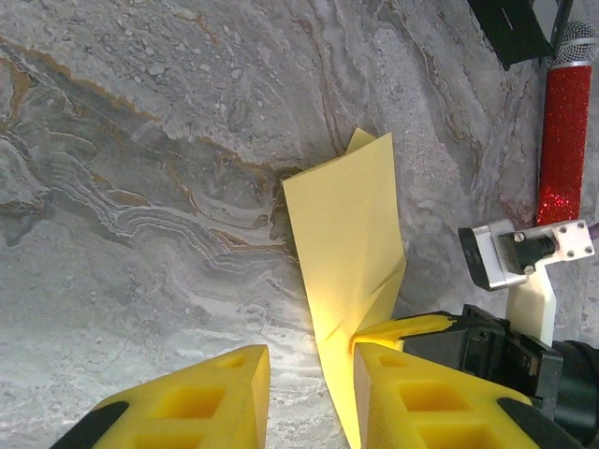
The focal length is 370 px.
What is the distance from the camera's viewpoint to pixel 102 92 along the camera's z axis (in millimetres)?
143

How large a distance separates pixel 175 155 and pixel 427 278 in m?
0.217

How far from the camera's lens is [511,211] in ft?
1.260

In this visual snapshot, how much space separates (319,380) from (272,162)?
13.7cm

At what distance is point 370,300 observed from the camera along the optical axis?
25.1 cm

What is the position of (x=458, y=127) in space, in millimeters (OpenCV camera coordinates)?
(129, -82, 307)

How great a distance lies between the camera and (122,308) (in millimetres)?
154

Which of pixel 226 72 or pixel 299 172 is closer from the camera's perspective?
pixel 226 72

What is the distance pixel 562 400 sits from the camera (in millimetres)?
195

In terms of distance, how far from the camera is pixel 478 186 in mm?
335

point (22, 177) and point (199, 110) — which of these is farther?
point (199, 110)

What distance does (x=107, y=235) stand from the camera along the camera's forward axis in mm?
148

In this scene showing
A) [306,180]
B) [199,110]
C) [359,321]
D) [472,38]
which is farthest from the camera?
[472,38]

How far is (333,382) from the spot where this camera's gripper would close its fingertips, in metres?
0.158

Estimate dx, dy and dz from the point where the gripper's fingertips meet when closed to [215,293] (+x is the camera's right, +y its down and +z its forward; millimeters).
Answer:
(-45, -2, 87)

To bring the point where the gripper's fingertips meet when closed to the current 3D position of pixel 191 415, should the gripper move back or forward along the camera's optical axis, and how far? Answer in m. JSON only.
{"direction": "back", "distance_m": 0.023}

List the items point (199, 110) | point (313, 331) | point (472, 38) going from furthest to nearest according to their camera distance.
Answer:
point (472, 38)
point (313, 331)
point (199, 110)

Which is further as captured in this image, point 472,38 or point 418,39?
point 472,38

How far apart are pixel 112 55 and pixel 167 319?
0.113 meters

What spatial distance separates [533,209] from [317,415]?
1.136 ft

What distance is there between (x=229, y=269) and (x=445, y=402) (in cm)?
13.1

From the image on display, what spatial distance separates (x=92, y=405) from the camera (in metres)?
0.149

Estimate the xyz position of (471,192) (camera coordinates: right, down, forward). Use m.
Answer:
(0.150, -0.029, 0.327)

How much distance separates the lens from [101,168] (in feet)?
0.477

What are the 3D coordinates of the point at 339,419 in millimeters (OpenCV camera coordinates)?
(23, 130, 243)

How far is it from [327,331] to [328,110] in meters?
0.133

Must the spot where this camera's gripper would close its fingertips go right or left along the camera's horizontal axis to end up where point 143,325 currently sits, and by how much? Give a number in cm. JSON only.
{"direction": "left", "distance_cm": 7.2}
